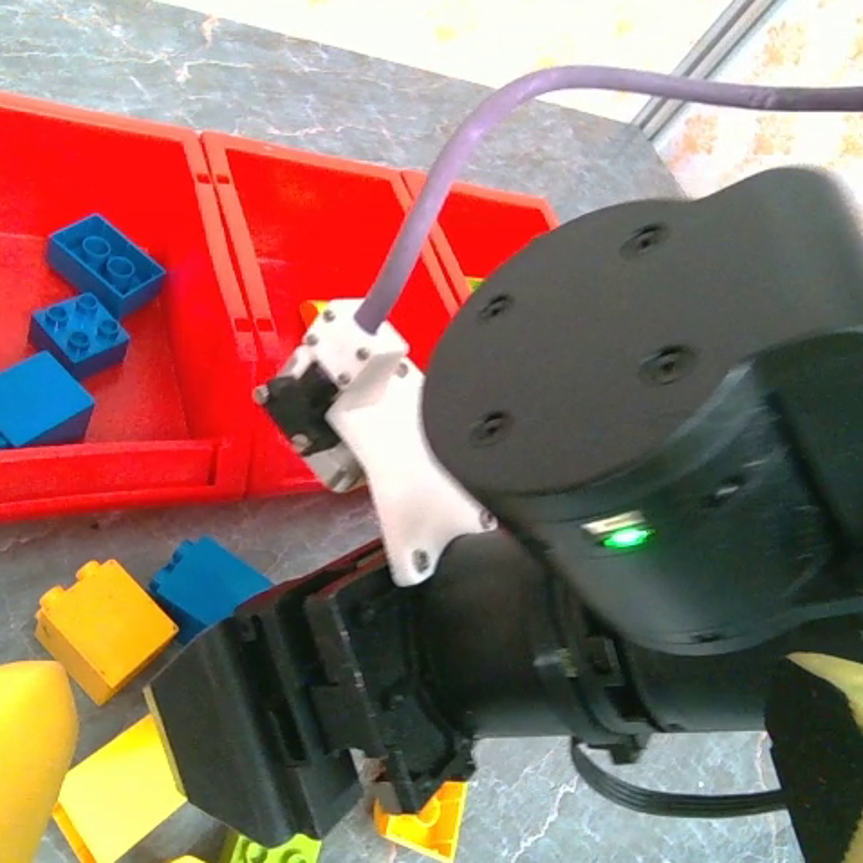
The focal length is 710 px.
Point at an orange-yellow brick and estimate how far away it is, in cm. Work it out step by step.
Pixel: (100, 627)
Edge pixels: (66, 588), (140, 668)
Apparent size = √((140 - 66)² + (668 - 588)²) = 109 px
Physical size ≈ 4.0 cm
Depth = focal length × physical size / apparent size = 710 × 4.0 / 109 = 26.1 cm
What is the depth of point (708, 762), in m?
0.404
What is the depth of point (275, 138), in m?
0.510
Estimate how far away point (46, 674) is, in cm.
9.1
